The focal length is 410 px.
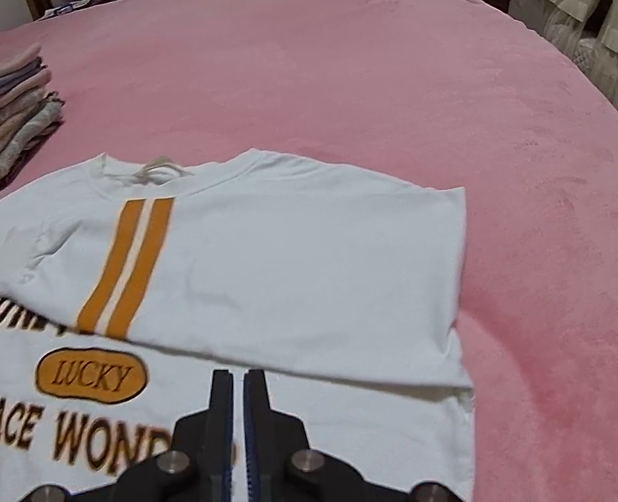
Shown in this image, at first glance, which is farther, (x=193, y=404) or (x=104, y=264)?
(x=104, y=264)

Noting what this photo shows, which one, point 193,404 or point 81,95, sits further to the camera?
point 81,95

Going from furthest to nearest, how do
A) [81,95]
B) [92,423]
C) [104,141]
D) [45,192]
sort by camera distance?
[81,95], [104,141], [45,192], [92,423]

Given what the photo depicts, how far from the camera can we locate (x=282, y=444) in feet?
0.277

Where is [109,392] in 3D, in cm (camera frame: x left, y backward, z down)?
(13.0, -23.2, 9.4)

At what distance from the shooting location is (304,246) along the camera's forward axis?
0.310 m

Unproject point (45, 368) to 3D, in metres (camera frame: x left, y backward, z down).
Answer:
(0.195, -0.247, 0.088)

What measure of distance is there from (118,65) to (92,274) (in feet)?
1.873

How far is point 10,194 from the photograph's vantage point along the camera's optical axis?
0.387 metres

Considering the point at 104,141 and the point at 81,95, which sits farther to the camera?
the point at 81,95

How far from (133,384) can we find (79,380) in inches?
1.75

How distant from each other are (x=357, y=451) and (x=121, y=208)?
0.293 m

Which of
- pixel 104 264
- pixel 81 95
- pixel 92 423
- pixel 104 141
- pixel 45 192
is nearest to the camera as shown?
pixel 92 423

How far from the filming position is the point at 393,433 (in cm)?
21.4

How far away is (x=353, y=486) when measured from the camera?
7.0cm

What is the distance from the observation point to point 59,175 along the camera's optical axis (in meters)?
0.396

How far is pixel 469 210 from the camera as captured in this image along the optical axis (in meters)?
0.339

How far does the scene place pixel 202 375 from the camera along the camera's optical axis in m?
0.242

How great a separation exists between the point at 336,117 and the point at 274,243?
21.1 centimetres

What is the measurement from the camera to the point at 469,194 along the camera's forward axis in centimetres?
35.2

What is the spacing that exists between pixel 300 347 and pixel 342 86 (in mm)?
381

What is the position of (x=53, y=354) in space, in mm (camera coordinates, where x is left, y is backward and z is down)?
(192, -255, 78)

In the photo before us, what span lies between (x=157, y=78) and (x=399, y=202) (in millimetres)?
471
